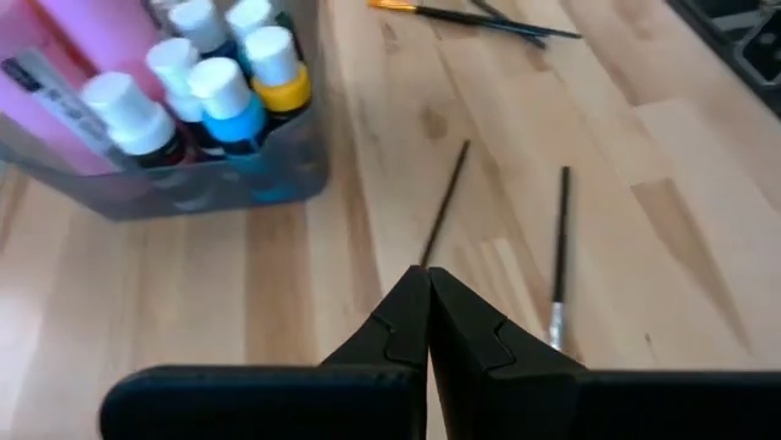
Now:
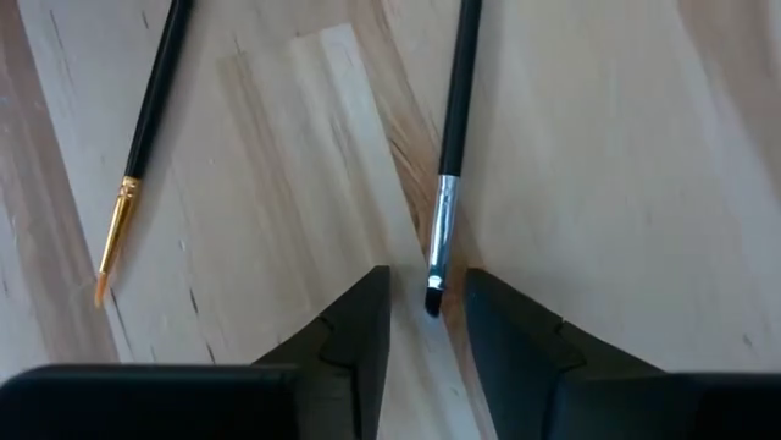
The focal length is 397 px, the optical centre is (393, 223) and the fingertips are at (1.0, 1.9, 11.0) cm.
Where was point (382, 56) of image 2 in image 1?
[523, 253]
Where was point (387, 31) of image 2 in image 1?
[525, 243]
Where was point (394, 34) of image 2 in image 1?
[529, 245]
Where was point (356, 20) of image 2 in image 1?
[511, 237]
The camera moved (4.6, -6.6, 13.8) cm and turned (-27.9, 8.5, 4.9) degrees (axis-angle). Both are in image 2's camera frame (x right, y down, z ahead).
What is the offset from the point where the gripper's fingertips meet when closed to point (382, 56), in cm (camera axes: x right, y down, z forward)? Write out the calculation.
Same point in image 1: (523, 253)
Lens distortion: small
Corrected for the turn = (523, 253) rotated by (27.9, -8.5, -4.9) degrees = (462, 43)
Parallax in x = 462 - 382 = 80 px
Pixels from centre = 462 - 393 = 69 px
Depth = (focal length * move right - pixels from centre * move ahead) / parallax = (397 * 4.6 - 69 * 13.8) / 80 = (1826.2 - 952.2) / 80 = 874 / 80 = 10.9 cm
Right of the camera = (x - centre x) * depth / focal length = (382 - 393) * 10.9 / 397 = -0.3 cm
Down from the camera = (y - centre y) * depth / focal length = (56 - 223) * 10.9 / 397 = -4.6 cm
Offset = (right, down, depth) - fingertips = (-0.3, -4.6, 10.9) - (1.0, 1.9, 11.0) = (-1.3, -6.5, -0.1) cm
Between the fingers? no
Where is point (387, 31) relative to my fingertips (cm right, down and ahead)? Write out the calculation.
Same point in image 1: (525, 243)
Lens distortion: small
Corrected for the turn = (525, 243) rotated by (27.9, -8.5, -4.9) degrees = (464, 31)
Parallax in x = 464 - 387 = 77 px
Pixels from centre = 464 - 393 = 71 px
Depth = (focal length * move right - pixels from centre * move ahead) / parallax = (397 * 4.6 - 71 * 13.8) / 77 = (1826.2 - 979.8) / 77 = 846.4 / 77 = 11.0 cm
Right of the camera = (x - centre x) * depth / focal length = (387 - 393) * 11.0 / 397 = -0.2 cm
Down from the camera = (y - centre y) * depth / focal length = (31 - 223) * 11.0 / 397 = -5.3 cm
Offset = (right, down, depth) - fingertips = (-0.2, -5.3, 11.0) - (1.0, 1.9, 11.0) = (-1.2, -7.2, 0.0) cm
Between the fingers? no
